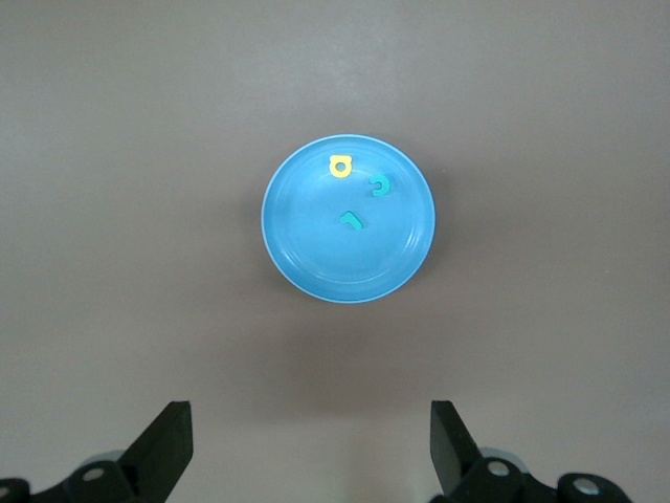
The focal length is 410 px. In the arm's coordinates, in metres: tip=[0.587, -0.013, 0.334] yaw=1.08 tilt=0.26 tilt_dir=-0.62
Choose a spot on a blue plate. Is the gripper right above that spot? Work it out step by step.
Blue plate: pixel (348, 220)
Going straight down, the gripper lands at: (338, 213)
Offset right in the picture ≈ 0.011 m
Offset up in the picture ≈ -0.008 m
Picture right, in the arm's axes = (cos(yaw), sin(yaw)) = (cos(1.08), sin(1.08)) = (0.471, 0.882)
Picture up, in the arm's axes = (-sin(yaw), cos(yaw)) = (-0.882, 0.471)
Move = offset right × picture right + offset up × picture up = 0.011 × (0.471, 0.882) + (-0.008) × (-0.882, 0.471) = (0.012, 0.006) m
Target = tip + move = (0.587, -0.013) + (0.012, 0.006) = (0.599, -0.007) m
Length of the move = √(0.012² + 0.006²) = 0.013 m
Lined up (within 0.02 m)? 0.013 < 0.02, so yes
